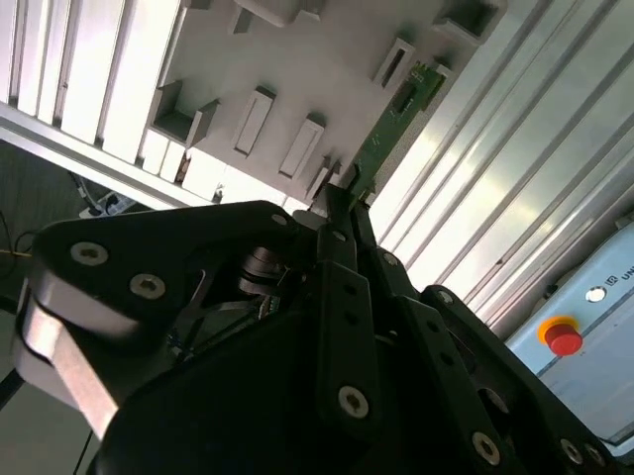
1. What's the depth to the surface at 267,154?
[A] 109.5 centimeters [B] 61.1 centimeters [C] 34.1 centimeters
[C]
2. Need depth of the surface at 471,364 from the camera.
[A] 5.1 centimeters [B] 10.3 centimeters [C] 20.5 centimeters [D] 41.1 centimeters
[B]
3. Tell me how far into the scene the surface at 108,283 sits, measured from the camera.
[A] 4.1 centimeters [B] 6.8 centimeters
[B]
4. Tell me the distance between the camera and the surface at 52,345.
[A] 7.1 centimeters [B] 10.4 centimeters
[A]
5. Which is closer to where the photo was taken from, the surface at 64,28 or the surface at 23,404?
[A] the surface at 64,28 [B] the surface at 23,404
[A]
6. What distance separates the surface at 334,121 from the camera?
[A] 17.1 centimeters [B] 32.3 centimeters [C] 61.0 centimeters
[B]
